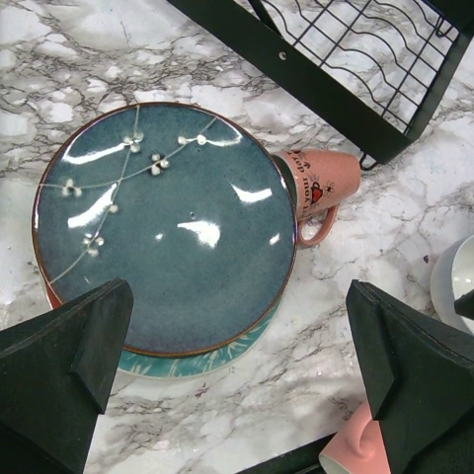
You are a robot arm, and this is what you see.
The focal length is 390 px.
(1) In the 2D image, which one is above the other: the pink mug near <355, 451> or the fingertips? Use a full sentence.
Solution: In the 2D image, the fingertips are above the pink mug near <355, 451>.
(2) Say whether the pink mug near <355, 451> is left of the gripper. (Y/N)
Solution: N.
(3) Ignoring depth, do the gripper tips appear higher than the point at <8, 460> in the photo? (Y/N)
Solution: Y.
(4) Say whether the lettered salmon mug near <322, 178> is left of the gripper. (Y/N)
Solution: N.
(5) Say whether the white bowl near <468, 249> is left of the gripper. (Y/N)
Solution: N.
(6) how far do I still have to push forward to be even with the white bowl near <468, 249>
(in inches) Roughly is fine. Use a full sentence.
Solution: The axial distance from the jaws to the white bowl near <468, 249> is 7 inches.
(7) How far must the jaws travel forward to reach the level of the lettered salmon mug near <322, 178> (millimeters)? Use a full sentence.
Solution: Only counting the approach direction, the lettered salmon mug near <322, 178> is forward of the fingertip plane by 193 millimeters.
